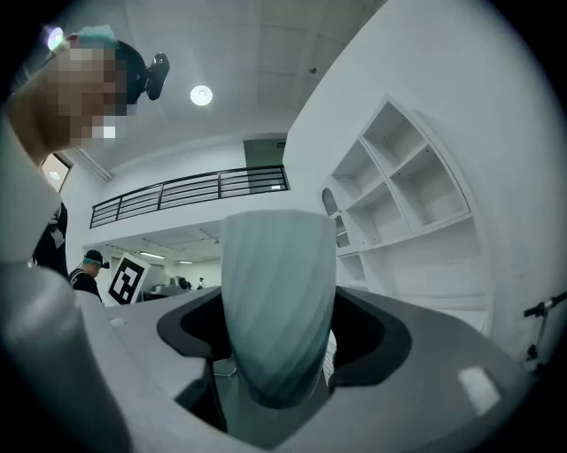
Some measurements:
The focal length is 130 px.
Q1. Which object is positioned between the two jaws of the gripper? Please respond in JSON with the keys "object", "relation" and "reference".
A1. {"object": "cup", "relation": "between", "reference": "gripper jaws"}

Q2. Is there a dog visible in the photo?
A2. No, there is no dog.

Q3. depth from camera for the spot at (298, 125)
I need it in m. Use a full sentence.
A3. The z-distance from the camera to the spot at (298, 125) is 1.84 m.

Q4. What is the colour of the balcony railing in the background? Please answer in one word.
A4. Black

